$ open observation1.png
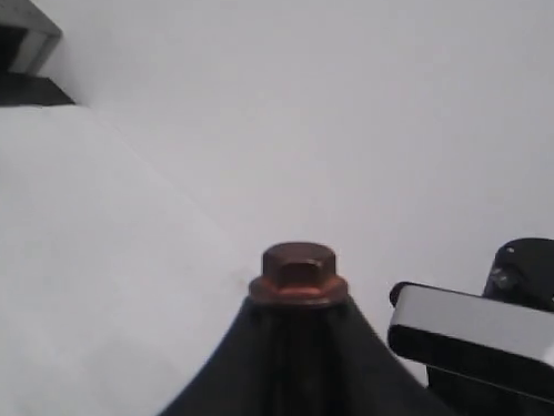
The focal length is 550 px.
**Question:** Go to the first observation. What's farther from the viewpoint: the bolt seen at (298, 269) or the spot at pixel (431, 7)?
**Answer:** the spot at pixel (431, 7)

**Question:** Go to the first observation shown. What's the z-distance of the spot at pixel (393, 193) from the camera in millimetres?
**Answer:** about 570 mm

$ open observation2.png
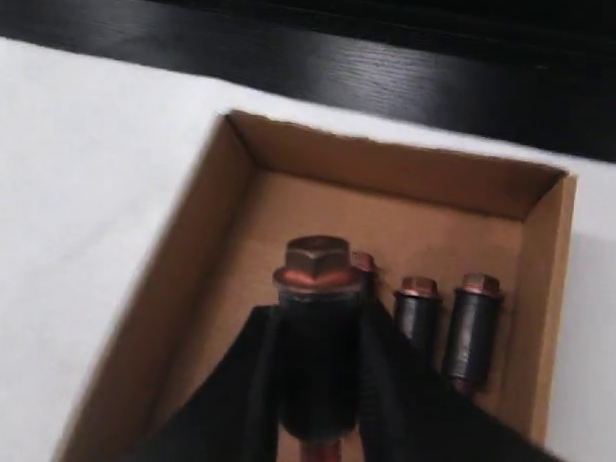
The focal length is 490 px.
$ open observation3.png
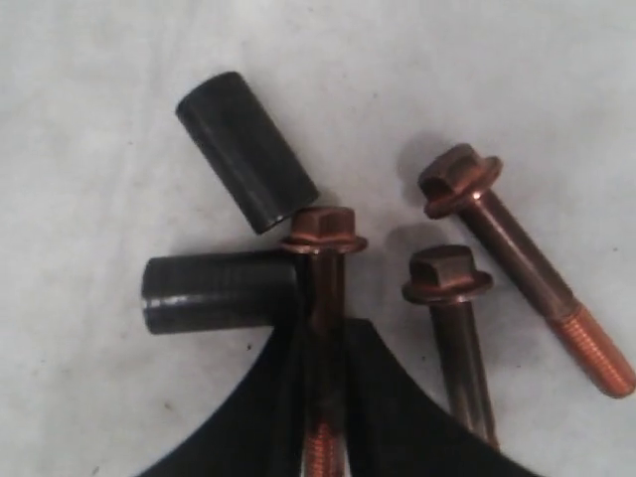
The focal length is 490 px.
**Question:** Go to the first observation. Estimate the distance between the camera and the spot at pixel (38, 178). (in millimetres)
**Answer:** about 568 mm

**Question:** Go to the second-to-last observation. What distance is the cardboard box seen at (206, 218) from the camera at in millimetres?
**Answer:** about 236 mm

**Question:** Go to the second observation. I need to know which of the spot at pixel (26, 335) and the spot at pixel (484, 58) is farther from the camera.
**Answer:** the spot at pixel (484, 58)

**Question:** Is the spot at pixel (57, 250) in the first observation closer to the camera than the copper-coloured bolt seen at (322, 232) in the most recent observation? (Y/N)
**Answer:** N

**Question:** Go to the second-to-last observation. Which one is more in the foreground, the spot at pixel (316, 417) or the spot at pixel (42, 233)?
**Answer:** the spot at pixel (316, 417)

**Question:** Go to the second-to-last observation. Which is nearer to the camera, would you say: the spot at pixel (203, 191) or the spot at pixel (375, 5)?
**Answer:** the spot at pixel (203, 191)

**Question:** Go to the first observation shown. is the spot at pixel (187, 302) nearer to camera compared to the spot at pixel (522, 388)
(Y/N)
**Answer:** N

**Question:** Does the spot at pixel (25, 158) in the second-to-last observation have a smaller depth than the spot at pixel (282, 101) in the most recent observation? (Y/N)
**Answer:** N

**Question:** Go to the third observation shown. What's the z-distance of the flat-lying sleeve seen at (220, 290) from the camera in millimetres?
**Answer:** about 101 mm

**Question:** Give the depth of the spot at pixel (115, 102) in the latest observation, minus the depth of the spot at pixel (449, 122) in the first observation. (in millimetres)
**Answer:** -422 mm

